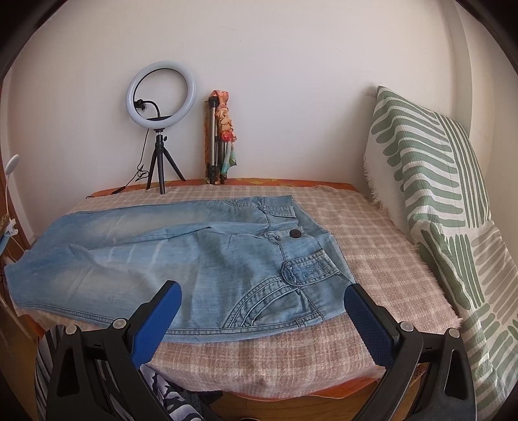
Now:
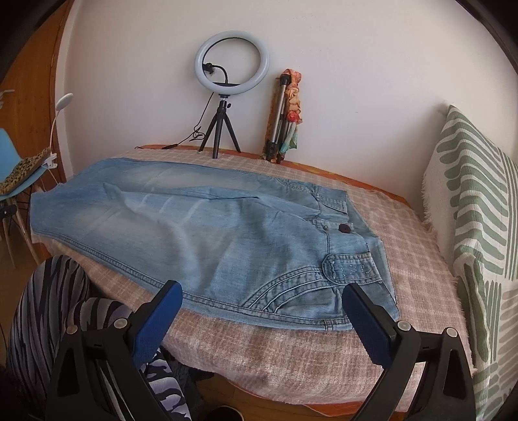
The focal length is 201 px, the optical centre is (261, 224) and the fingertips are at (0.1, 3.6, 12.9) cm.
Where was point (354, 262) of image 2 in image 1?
[310, 262]
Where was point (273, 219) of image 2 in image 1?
[228, 243]
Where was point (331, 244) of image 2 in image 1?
[285, 253]
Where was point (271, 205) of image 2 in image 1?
[224, 231]
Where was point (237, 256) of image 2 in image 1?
[206, 285]
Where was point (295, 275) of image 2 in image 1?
[260, 288]
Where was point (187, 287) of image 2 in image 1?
[173, 324]
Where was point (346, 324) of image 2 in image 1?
[316, 318]
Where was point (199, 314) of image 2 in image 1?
[190, 344]
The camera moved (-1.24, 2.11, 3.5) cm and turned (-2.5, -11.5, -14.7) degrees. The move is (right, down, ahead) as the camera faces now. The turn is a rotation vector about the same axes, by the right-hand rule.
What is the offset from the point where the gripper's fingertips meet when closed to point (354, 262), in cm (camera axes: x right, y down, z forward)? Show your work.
In image 1: (310, 262)
Lens distortion: too large to triangulate
Depth by eye ≈ 29.4 cm
Right of the camera ≈ 14.9 cm
Down from the camera ≈ 6.0 cm
Offset = (right, down, depth) - fingertips = (14.9, 6.0, 29.4) - (0.1, 3.6, 12.9) = (14.8, 2.4, 16.5) cm
Would closing now pinch that exact spot? no
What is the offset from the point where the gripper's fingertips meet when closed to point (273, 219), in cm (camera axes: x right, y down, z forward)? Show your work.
In image 1: (228, 243)
Lens distortion: too large to triangulate
Depth by eye ≈ 33.2 cm
Right of the camera = (x - centre x) * depth / focal length = (273 - 261) * 33.2 / 201 = 2.0 cm
Down from the camera = (y - centre y) * depth / focal length = (219 - 224) * 33.2 / 201 = -0.8 cm
Offset = (right, down, depth) - fingertips = (2.0, -0.8, 33.2) - (0.1, 3.6, 12.9) = (1.9, -4.4, 20.3) cm
Would closing now pinch that exact spot? no
